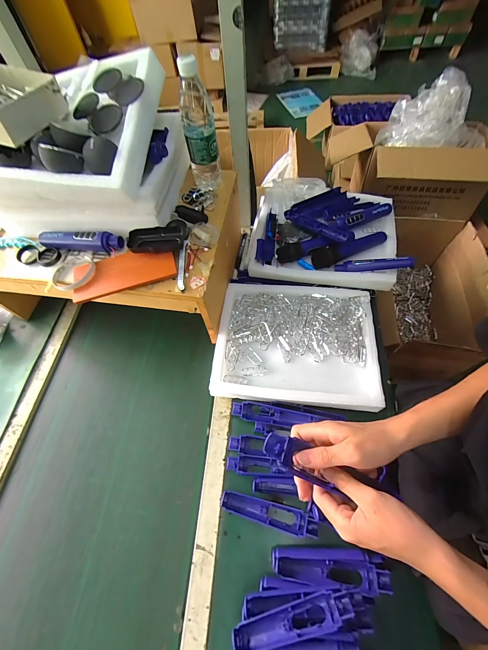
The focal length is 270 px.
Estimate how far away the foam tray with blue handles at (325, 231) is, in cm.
74.1
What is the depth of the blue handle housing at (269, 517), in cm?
49.9
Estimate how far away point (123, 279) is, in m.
0.521
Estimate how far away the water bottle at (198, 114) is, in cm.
55.9
